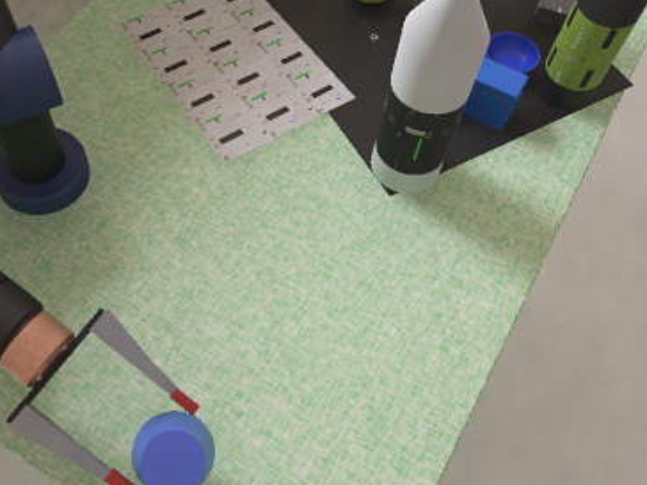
depth check: point column 66, row 354 vs the bottle located at column 607, row 9, which is farther
the bottle located at column 607, row 9

depth check: point column 514, row 20 vs point column 482, row 251, which is farther
point column 514, row 20

depth check: point column 4, row 84 vs point column 153, row 329, which is farther
point column 153, row 329

depth check: point column 407, row 54 vs point column 59, row 331, which is farther
point column 407, row 54

What's the distance between the bottle located at column 607, row 9 and point column 59, row 331 (centimeters)? Roughly is fine.
about 71 centimetres

Point column 482, row 251 from point column 4, row 84, distance (centimeters)? Roughly is fine.
about 57 centimetres

